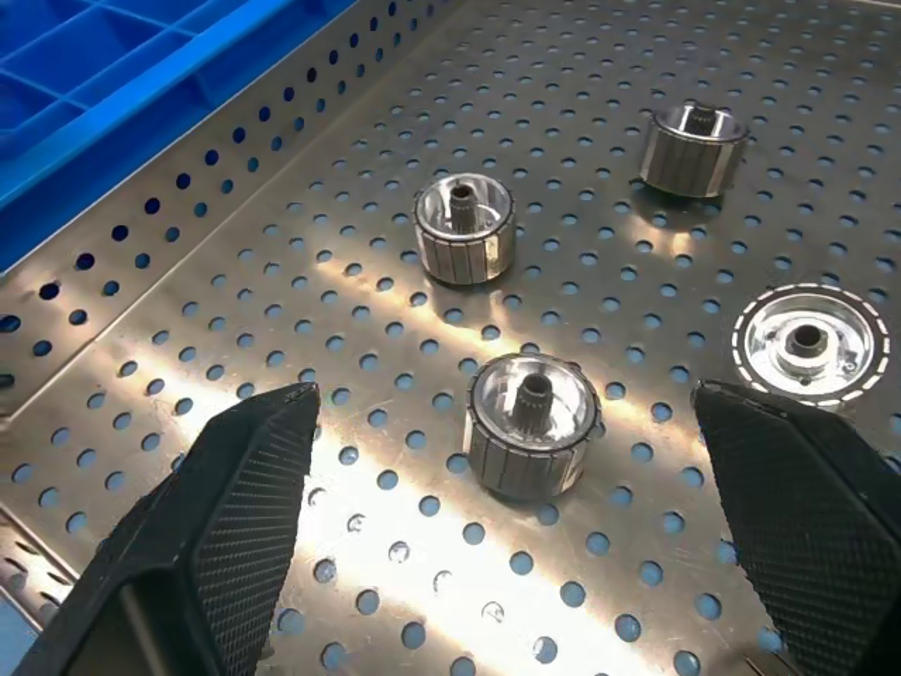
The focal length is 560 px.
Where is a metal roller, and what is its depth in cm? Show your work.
Pixel: (465, 218)
Edges: (464, 173), (464, 283)
Apparent size = 283 - 173 = 110 px
True size ≈ 4.4 cm
Distance from the camera = focal length × true size / apparent size = 560 × 4.4 / 110 = 22.4 cm
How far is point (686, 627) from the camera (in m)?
0.158
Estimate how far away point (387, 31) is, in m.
0.305
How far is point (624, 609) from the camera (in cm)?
16.3
